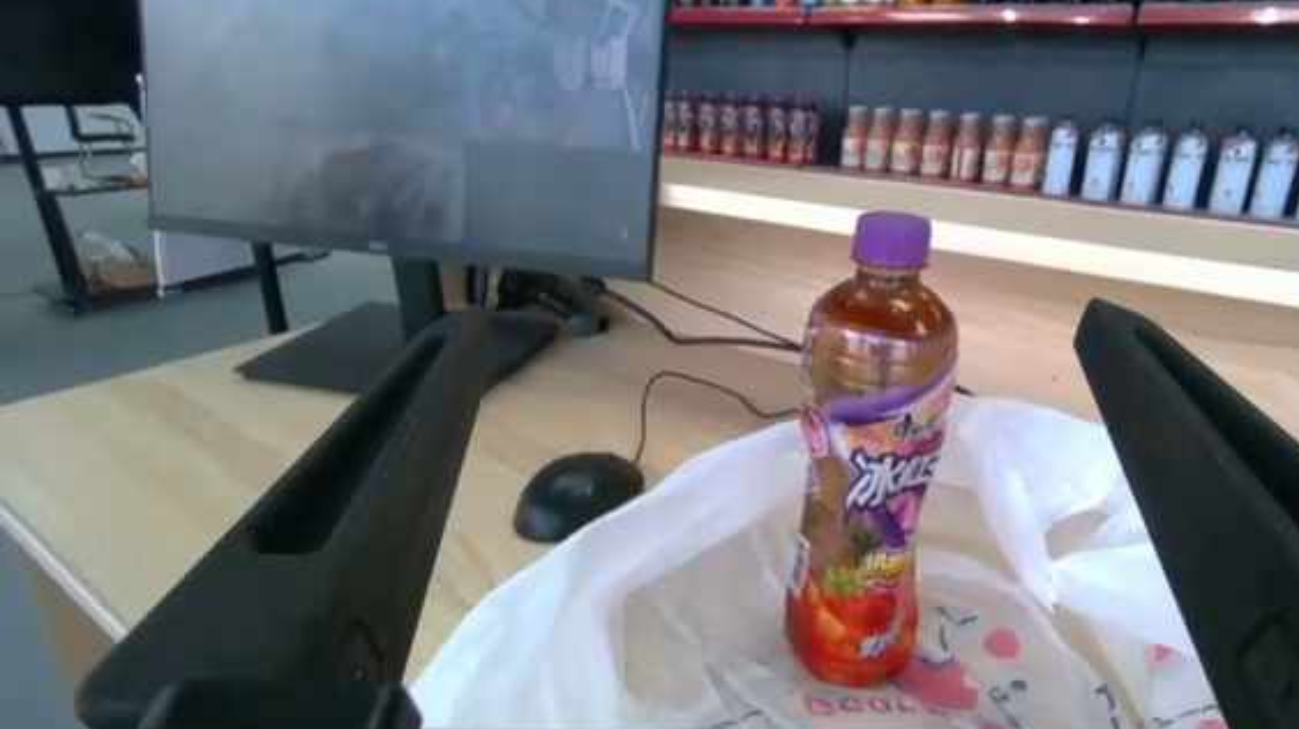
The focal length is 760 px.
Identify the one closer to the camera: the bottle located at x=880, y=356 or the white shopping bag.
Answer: The bottle
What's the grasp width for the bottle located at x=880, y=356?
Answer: 2.1 inches
